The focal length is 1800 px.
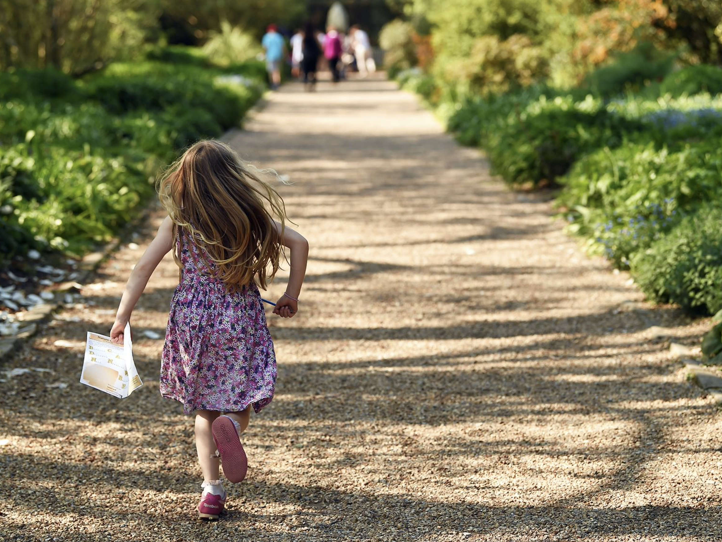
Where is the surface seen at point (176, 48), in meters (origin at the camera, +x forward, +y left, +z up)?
(64.06, 6.58, 7.94)

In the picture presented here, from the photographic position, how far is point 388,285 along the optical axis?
13.0m

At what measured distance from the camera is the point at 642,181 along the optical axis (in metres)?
14.1

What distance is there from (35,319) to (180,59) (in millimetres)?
47323

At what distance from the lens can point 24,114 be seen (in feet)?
67.4

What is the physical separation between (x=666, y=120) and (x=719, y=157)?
531cm

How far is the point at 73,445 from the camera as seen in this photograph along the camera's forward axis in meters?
7.86

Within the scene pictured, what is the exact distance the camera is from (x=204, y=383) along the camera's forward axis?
251 inches

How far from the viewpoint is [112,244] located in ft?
49.1

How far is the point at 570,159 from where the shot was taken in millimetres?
18931

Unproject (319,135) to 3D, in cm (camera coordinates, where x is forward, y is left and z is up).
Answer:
(2929, 68, 221)

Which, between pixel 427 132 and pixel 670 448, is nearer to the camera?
pixel 670 448

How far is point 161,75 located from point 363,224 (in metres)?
22.9

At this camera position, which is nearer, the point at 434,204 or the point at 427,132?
the point at 434,204

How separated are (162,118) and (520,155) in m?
6.89

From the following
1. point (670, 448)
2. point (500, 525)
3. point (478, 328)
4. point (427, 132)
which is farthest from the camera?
point (427, 132)

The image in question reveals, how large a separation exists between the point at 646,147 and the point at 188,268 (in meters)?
10.3

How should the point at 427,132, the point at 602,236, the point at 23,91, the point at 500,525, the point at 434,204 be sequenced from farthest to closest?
the point at 427,132, the point at 23,91, the point at 434,204, the point at 602,236, the point at 500,525

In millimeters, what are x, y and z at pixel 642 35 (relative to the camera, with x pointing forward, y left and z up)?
(31476, -4927, 4116)

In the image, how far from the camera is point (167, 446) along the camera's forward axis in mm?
7894

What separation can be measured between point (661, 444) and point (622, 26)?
24607 millimetres

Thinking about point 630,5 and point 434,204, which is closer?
point 434,204

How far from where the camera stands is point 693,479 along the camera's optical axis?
7006 millimetres
